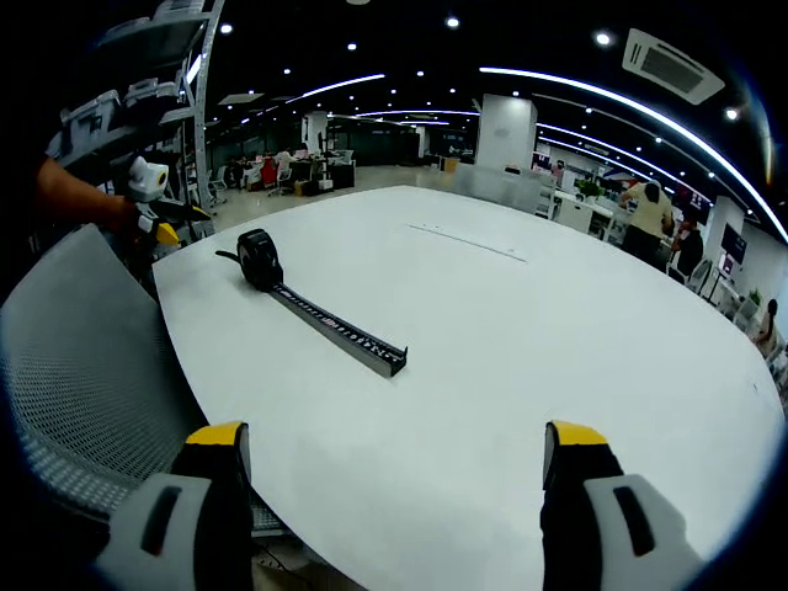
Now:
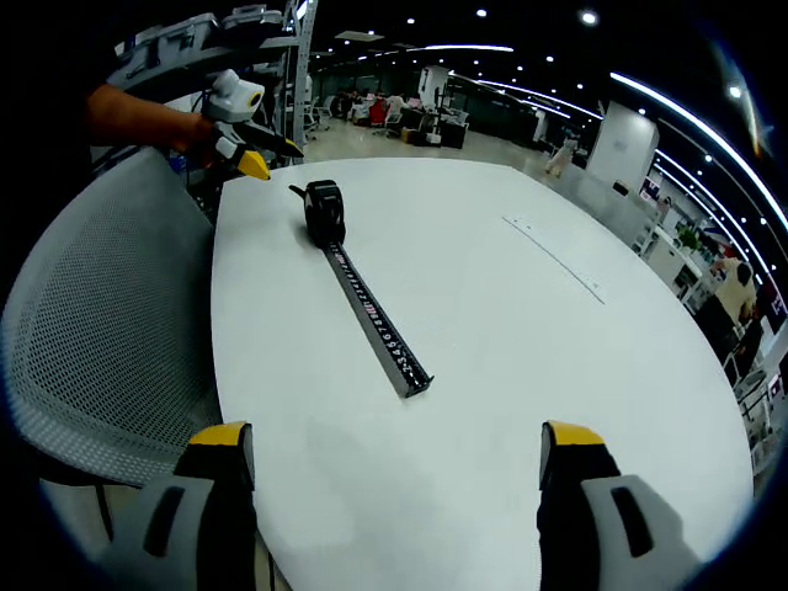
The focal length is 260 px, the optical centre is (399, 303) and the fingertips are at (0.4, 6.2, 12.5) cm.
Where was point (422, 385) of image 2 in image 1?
[400, 360]
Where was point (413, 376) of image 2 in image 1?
[389, 356]
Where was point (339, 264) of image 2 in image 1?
[286, 298]
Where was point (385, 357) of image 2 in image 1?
[358, 352]
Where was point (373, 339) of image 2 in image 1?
[341, 343]
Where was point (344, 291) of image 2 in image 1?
[299, 317]
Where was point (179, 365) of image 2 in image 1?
[165, 417]
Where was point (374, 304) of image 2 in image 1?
[331, 317]
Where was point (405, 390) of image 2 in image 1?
[388, 370]
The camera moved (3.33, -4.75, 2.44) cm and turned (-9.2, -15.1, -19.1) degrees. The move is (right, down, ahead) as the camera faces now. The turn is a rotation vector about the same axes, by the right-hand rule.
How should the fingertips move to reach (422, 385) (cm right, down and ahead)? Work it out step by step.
Match in image 1: (400, 360)
Lens distortion: small
With the camera's turn undone = (400, 360) rotated by (9.2, 15.1, 19.1) degrees = (456, 328)
Disparity in y = 328 - 385 = -57 px
Pixels from centre = 328 - 303 = 25 px
Depth = (focal length * move down - pixels from centre * move ahead) / disparity = (260 * (-4.75) - 25 * 2.44) / (-57) = (-1235 - 61) / (-57) = -1296 / (-57) = 22.7 cm
Right of the camera ~ 2.1 cm
Down from the camera ~ 7.4 cm
Offset = (right, down, depth) - fingertips = (2.1, 7.4, 22.7) - (0.4, 6.2, 12.5) = (1.7, 1.2, 10.2) cm
Would closing now pinch that exact spot? no
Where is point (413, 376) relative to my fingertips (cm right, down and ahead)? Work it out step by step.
Match in image 1: (389, 356)
Lens distortion: small
With the camera's turn undone = (389, 356) rotated by (9.2, 15.1, 19.1) degrees = (447, 320)
Disparity in y = 320 - 376 = -56 px
Pixels from centre = 320 - 303 = 17 px
Depth = (focal length * move down - pixels from centre * move ahead) / disparity = (260 * (-4.75) - 17 * 2.44) / (-56) = (-1235 - 41.48) / (-56) = -1276.48 / (-56) = 22.8 cm
Right of the camera = (x - centre x) * depth / focal length = (413 - 399) * 22.8 / 260 = 1.2 cm
Down from the camera = (y - centre y) * depth / focal length = (376 - 303) * 22.8 / 260 = 6.4 cm
Offset = (right, down, depth) - fingertips = (1.2, 6.4, 22.8) - (0.4, 6.2, 12.5) = (0.8, 0.2, 10.3) cm
Would closing now pinch that exact spot? no
